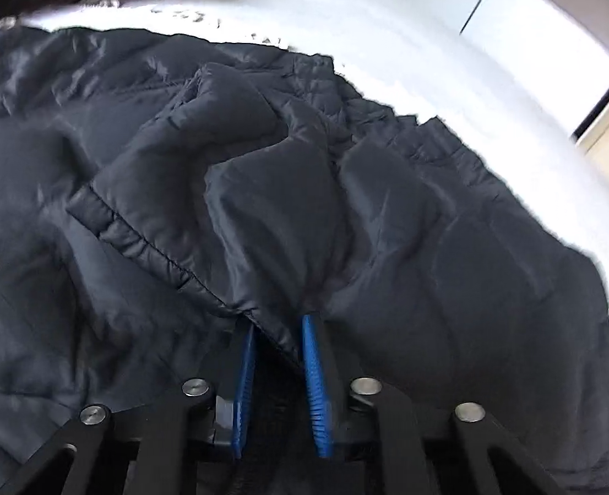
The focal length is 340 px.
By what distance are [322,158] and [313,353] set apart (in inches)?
4.08

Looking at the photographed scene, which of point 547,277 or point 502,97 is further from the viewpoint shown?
point 502,97

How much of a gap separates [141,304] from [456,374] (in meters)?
0.137

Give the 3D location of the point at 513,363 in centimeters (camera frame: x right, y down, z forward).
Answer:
(11.5, 6.4, 15.2)

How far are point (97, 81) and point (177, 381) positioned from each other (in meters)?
0.200

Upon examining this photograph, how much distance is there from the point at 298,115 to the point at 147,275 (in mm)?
126

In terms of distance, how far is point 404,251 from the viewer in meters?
0.160

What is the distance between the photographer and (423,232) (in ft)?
0.576

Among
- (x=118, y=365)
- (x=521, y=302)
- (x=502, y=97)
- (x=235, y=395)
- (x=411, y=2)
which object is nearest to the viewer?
(x=235, y=395)

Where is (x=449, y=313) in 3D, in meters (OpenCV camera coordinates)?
(0.071, 0.032, 0.153)

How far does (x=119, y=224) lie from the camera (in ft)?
0.372

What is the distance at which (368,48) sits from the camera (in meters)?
0.470

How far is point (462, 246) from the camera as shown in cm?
18.2

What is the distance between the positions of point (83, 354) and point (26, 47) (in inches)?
10.08

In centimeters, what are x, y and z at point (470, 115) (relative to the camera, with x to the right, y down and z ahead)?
(26.3, -20.2, 45.9)

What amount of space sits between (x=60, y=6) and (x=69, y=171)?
38.6cm

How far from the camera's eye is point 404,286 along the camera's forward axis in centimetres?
15.1

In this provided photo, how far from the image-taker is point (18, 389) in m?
0.077

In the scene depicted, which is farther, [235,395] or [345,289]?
[345,289]

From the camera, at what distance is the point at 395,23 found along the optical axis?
0.676 metres

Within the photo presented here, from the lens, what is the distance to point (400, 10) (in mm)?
840

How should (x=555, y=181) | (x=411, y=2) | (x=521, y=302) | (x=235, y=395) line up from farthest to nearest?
(x=411, y=2), (x=555, y=181), (x=521, y=302), (x=235, y=395)

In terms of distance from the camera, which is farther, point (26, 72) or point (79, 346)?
point (26, 72)
